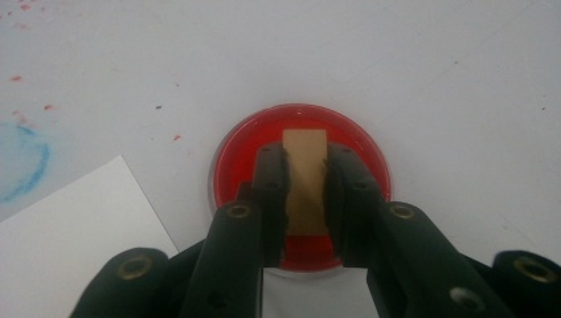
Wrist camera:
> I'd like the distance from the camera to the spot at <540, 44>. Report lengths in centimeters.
18.6 cm.
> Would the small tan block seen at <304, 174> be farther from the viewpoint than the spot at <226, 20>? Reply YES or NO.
NO.
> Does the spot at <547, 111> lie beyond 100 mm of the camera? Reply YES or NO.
YES.
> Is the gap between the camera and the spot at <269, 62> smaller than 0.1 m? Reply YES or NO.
NO.
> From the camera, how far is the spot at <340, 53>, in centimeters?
17.5 cm.
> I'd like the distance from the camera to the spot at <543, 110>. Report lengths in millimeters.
163 mm.
